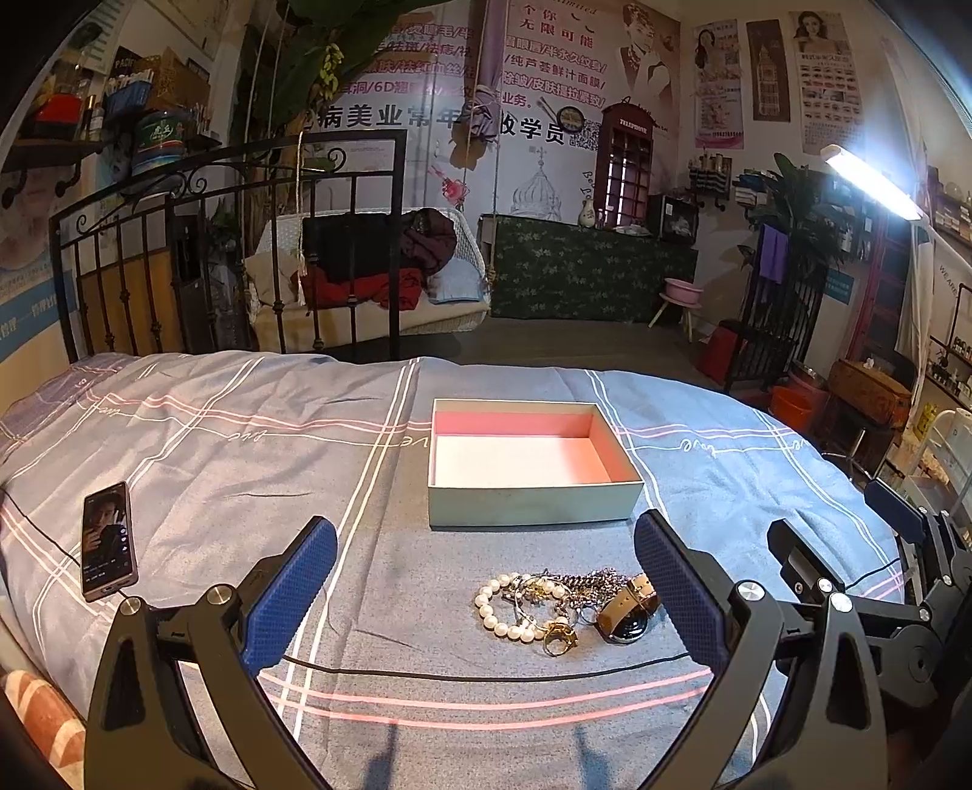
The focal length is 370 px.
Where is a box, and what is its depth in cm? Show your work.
Location: (504, 462)
Opposite edges: (430, 462), (633, 466)
Size in pixels = √((633 - 430)² + (466 - 462)²) = 203 px
Actual size ≈ 21.3 cm
Depth = focal length × actual size / size in pixels = 370 × 21.3 / 203 = 38.8 cm
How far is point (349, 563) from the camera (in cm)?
27.8
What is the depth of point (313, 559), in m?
0.090
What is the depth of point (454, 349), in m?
2.048
